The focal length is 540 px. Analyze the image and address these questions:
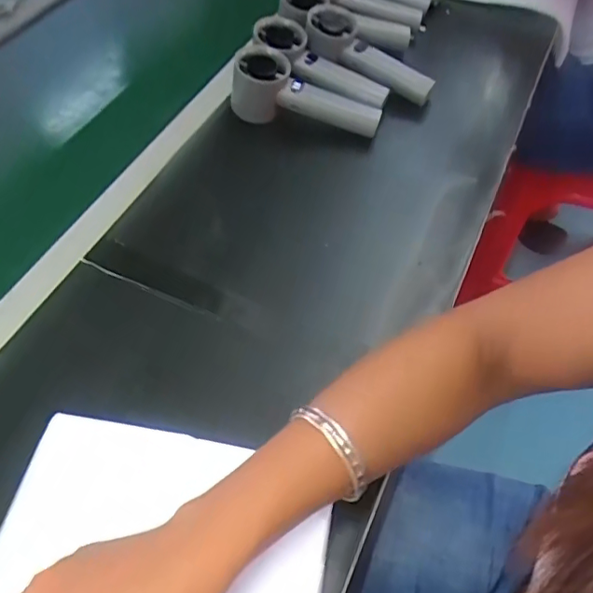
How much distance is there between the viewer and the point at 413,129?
60.1 cm

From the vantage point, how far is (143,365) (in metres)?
0.421

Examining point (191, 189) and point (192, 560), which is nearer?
point (192, 560)

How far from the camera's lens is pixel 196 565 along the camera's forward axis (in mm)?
267

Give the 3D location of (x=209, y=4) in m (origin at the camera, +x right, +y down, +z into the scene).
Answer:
(-0.102, -0.342, 0.631)

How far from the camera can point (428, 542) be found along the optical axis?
44.8 cm

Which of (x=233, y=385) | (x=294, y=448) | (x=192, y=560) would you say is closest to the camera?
(x=192, y=560)

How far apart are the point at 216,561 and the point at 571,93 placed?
64.9 centimetres

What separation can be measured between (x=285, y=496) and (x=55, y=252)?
0.302 metres

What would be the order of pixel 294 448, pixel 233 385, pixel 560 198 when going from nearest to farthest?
pixel 294 448 → pixel 233 385 → pixel 560 198

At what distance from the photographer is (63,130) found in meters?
0.631

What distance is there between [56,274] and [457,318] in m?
0.325

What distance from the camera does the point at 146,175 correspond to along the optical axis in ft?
1.689

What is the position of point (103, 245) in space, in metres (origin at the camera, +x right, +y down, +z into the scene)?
(-0.170, -0.045, 0.474)

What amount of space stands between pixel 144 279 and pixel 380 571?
0.312 meters

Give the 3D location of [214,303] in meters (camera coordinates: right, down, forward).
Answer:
(-0.069, 0.006, 0.455)

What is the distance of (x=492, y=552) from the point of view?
45.0cm

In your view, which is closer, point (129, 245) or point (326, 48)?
point (129, 245)

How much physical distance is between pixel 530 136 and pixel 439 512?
53.1cm

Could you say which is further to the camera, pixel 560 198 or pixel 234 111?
pixel 560 198

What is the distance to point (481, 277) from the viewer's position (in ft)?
3.873

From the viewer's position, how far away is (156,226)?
489 mm

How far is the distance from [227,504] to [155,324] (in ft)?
0.618
